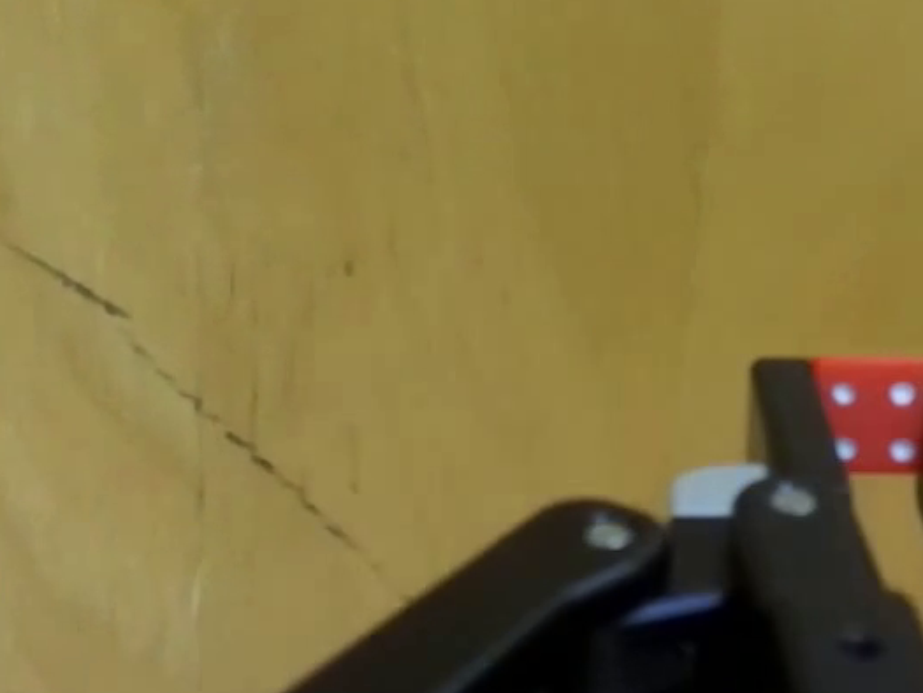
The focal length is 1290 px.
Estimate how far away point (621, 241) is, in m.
0.20
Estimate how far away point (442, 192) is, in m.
0.20
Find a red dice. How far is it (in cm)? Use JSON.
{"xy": [878, 419], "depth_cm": 16.3}
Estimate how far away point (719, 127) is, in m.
0.20
